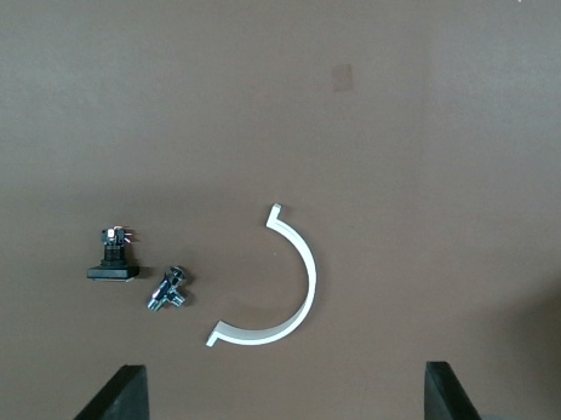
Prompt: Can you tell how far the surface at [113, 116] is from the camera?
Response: 56.9 cm

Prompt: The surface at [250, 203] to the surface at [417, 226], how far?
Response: 20.2 cm

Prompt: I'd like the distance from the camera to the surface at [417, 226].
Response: 55.2 cm

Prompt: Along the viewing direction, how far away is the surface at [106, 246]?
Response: 58.7 cm

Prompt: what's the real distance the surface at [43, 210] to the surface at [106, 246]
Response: 9.4 cm

